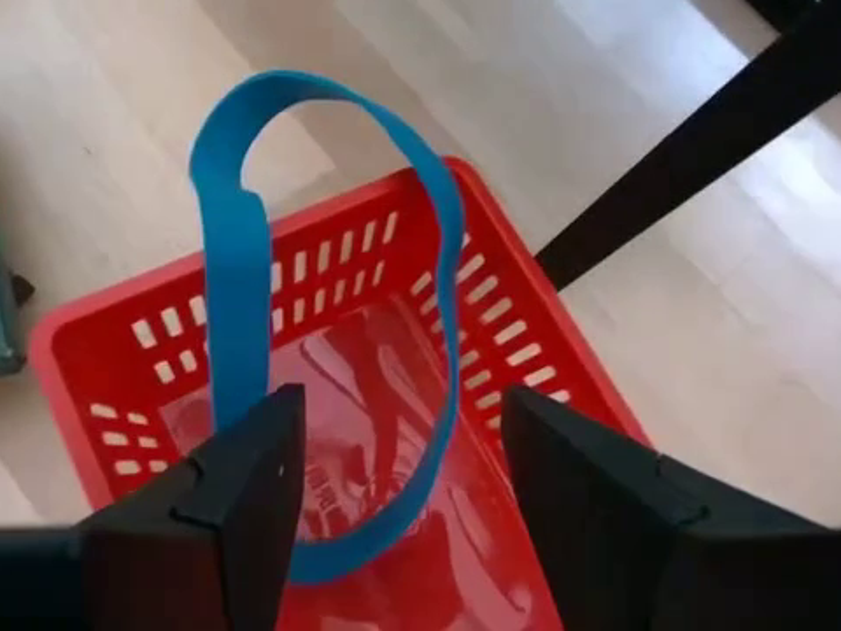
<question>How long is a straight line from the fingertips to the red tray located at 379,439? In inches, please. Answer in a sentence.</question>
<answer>Distance from the claw tips to the red tray located at 379,439 is estimated at 3.1 in.</answer>
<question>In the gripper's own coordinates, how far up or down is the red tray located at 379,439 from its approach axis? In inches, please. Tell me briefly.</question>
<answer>Move the gripper 1.8 in down.</answer>
